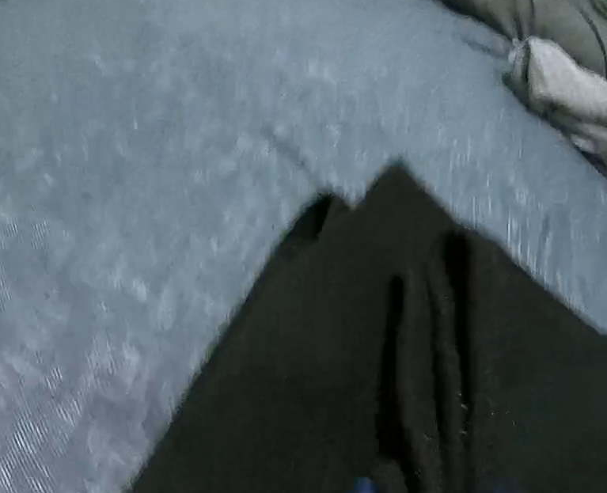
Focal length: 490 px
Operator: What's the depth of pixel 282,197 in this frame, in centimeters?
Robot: 25.0 cm
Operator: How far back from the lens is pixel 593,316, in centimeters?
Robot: 27.4 cm
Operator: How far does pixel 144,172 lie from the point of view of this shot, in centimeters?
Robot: 23.2 cm
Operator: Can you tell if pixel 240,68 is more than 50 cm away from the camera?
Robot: no
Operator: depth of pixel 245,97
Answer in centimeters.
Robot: 31.4 cm
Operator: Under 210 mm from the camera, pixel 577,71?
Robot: no
